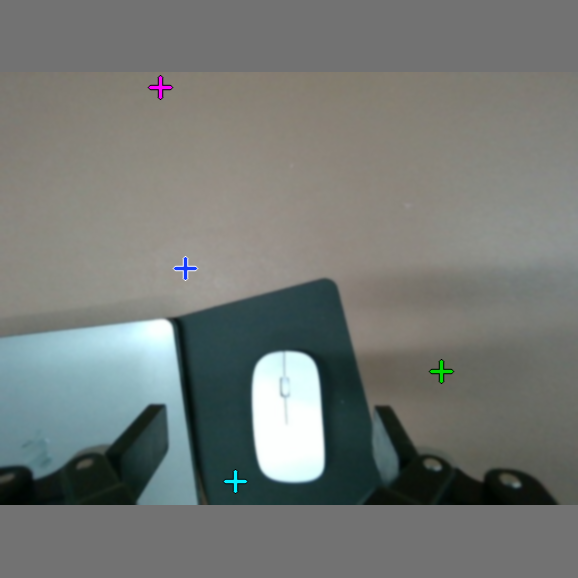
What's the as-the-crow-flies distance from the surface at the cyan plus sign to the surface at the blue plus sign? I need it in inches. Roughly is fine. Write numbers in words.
Eight inches.
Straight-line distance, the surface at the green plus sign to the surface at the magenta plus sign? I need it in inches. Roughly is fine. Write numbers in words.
Fourteen inches.
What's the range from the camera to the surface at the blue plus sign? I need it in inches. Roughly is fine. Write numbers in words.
Twelve inches.
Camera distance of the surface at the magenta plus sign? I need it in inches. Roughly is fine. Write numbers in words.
Twelve inches.
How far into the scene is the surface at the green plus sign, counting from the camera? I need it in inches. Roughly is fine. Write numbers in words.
Eleven inches.
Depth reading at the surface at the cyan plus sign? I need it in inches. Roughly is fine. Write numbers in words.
Twelve inches.
